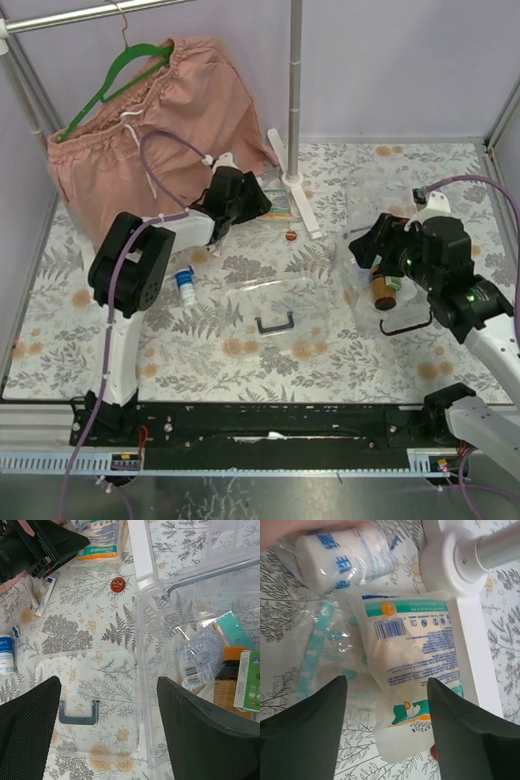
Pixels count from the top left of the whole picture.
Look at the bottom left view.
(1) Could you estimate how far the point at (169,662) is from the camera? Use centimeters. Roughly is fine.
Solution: 35 centimeters.
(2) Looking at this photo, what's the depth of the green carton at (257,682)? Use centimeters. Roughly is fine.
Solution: 24 centimeters.
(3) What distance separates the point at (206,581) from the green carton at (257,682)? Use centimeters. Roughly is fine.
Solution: 17 centimeters.
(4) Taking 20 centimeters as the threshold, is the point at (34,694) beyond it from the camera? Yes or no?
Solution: No.
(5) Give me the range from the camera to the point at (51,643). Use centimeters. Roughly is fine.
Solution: 45 centimeters.
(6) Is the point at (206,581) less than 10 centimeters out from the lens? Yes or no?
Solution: No.
